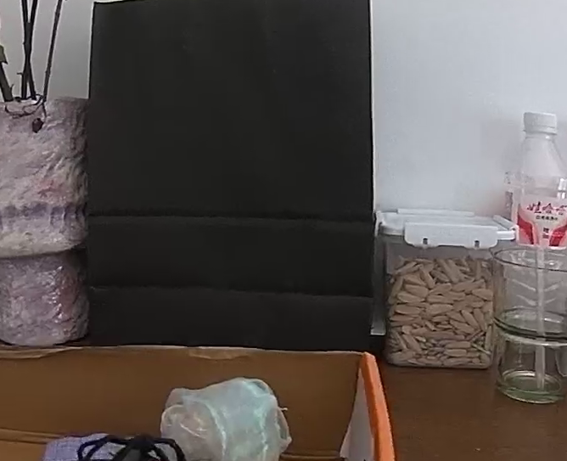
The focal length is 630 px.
Taking depth into account, the point at <258, 202> and the point at <66, 201> are 18.6 centimeters apart.
Of the point at <258, 202> and the point at <334, 422>, the more remote from the camera is the point at <258, 202>.
The depth of the point at <431, 284> is 51.6 centimeters.
